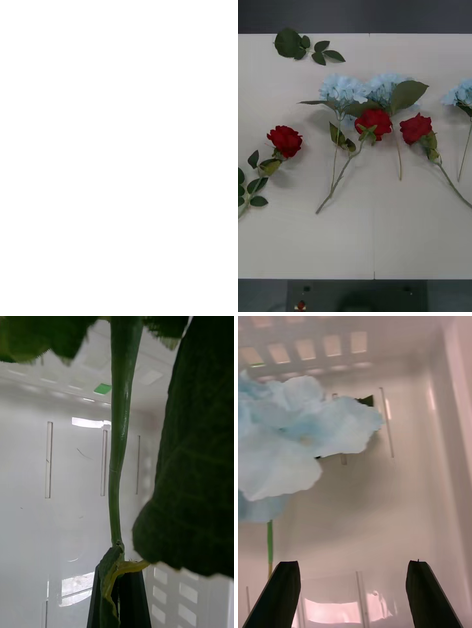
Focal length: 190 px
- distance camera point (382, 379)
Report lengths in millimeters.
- Point (382, 379) sits 200 mm from the camera.
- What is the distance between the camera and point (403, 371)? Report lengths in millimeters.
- As far as I can tell, point (403, 371) is 201 mm from the camera.
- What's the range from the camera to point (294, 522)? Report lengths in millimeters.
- Measured from the camera, point (294, 522) is 185 mm away.
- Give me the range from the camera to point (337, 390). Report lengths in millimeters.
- The distance from the camera to point (337, 390) is 201 mm.
